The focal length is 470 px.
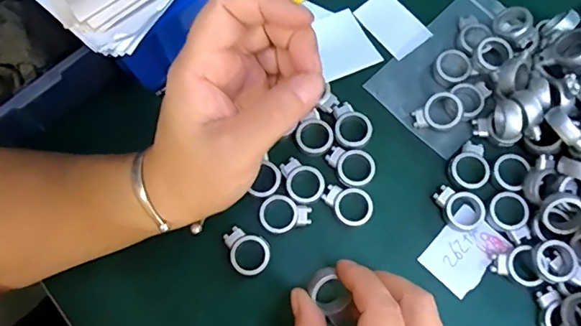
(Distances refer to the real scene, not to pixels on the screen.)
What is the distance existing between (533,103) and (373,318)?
0.187 m

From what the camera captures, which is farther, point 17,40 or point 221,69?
point 17,40

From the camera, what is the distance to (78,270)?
306 millimetres

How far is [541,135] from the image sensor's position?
316mm

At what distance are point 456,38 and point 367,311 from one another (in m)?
0.229

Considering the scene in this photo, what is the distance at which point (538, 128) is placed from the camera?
314mm

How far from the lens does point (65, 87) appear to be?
0.310 m

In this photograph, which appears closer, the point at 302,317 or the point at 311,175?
the point at 302,317

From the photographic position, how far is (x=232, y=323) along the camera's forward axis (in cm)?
30.5

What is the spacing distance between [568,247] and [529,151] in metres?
0.068

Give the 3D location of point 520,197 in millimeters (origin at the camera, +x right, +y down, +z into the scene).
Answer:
(154, 23, 315)

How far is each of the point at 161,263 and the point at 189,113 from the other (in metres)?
0.137

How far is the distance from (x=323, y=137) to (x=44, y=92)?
0.602ft

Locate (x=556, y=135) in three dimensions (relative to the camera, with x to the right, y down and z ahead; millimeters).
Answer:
(176, -18, 313)

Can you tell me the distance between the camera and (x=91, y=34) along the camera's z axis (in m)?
0.254

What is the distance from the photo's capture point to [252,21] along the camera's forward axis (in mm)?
216

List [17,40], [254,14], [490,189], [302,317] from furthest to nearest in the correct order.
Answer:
1. [490,189]
2. [17,40]
3. [302,317]
4. [254,14]

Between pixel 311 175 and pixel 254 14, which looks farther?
pixel 311 175

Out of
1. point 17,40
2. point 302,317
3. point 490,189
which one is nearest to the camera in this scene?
point 302,317

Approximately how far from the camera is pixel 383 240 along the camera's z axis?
1.046ft

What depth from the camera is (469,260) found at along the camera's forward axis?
1.027ft

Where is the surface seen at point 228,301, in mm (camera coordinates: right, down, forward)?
(-40, 91, 307)

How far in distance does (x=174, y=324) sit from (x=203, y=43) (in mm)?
186
